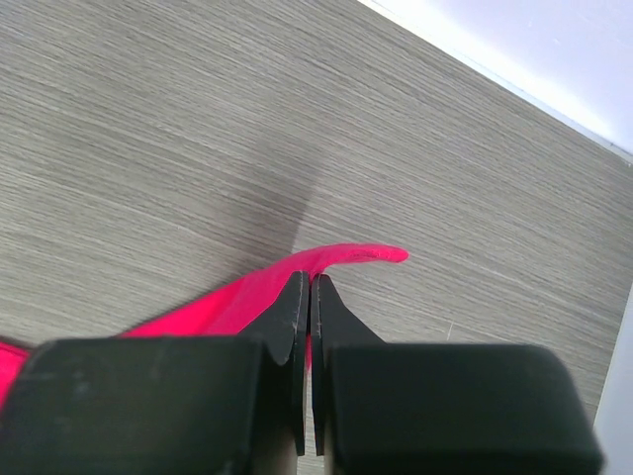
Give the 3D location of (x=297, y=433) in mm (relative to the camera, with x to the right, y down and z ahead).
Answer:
(-4, 36, 70)

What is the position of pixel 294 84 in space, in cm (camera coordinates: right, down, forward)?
(-1.7, -10.6, 26.9)

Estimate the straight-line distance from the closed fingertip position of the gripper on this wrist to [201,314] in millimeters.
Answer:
121

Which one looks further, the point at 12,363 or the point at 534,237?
the point at 534,237

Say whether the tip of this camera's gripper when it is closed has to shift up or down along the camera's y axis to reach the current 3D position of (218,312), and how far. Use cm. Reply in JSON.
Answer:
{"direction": "down", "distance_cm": 2.9}

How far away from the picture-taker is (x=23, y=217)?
22.3cm

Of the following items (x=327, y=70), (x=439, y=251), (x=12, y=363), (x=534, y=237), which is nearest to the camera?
(x=12, y=363)

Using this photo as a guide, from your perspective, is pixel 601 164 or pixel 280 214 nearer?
pixel 280 214

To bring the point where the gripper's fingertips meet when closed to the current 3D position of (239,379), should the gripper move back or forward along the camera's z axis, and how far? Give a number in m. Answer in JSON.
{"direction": "back", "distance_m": 0.115}

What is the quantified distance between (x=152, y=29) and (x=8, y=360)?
0.704 ft

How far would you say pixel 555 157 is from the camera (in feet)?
1.105

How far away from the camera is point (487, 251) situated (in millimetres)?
316

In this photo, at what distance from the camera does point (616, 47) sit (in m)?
0.270

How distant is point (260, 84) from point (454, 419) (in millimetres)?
265

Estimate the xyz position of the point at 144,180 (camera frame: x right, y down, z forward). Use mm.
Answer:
(-109, -35, 242)

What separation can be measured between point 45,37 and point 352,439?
0.288 meters

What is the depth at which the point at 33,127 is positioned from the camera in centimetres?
22.4

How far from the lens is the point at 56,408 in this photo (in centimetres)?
3.1

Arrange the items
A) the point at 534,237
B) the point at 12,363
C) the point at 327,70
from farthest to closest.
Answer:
the point at 534,237 → the point at 327,70 → the point at 12,363

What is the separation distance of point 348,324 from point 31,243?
219 mm

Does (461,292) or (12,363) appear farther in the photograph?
(461,292)

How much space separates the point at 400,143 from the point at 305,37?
0.102 m

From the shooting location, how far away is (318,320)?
0.315 ft

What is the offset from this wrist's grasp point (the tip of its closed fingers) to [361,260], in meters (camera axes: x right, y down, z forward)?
(0.033, -0.002, 0.121)

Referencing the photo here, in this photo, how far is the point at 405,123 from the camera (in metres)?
0.294

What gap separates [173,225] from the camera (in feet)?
0.809

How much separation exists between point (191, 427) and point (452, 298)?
302mm
